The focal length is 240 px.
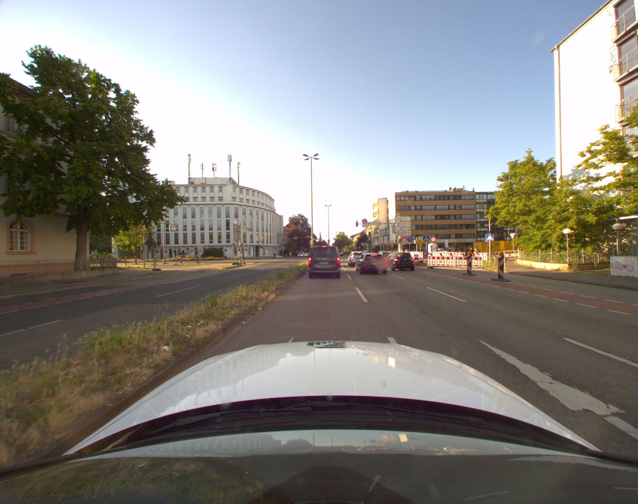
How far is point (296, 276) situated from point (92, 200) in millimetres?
14636

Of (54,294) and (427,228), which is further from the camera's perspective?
(427,228)

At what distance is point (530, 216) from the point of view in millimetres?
18196

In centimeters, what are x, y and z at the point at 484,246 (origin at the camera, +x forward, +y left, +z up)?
(4477, -3016, 69)

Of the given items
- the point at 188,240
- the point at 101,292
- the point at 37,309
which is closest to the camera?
the point at 37,309

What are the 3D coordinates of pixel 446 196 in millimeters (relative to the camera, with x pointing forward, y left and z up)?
(70958, -36714, 15995)

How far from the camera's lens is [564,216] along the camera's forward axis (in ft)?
53.0

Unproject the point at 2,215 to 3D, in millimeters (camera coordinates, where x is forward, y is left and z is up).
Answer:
(15440, 20736, 2210)

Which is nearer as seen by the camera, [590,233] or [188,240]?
[590,233]

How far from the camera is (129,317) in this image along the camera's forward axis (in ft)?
19.3

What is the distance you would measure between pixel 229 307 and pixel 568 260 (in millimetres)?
22468

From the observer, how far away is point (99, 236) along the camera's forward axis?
17.2 meters

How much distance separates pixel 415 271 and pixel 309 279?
9.07m

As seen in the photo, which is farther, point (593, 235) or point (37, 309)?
point (593, 235)

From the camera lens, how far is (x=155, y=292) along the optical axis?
33.6 ft

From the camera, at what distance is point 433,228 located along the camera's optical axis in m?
69.7

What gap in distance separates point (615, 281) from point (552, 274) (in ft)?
10.2

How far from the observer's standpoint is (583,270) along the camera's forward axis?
14.7 metres

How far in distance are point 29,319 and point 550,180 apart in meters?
33.3

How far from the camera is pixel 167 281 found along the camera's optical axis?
1480cm

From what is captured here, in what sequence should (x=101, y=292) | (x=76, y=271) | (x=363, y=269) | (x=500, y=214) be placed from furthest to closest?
(x=500, y=214)
(x=76, y=271)
(x=363, y=269)
(x=101, y=292)

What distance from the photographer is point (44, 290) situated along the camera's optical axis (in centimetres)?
1208

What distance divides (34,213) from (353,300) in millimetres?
20351
